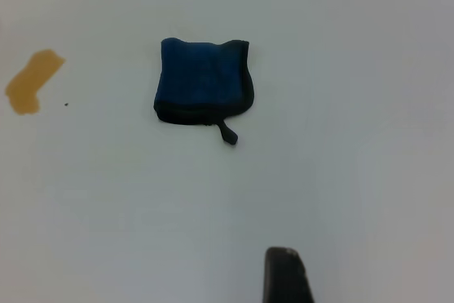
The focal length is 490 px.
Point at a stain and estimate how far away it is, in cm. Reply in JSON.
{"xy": [32, 81], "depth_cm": 61.8}
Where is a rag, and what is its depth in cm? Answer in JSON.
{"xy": [203, 81], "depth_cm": 59.2}
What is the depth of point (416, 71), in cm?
60.0
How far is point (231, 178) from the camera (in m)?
0.530
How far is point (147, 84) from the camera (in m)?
0.607
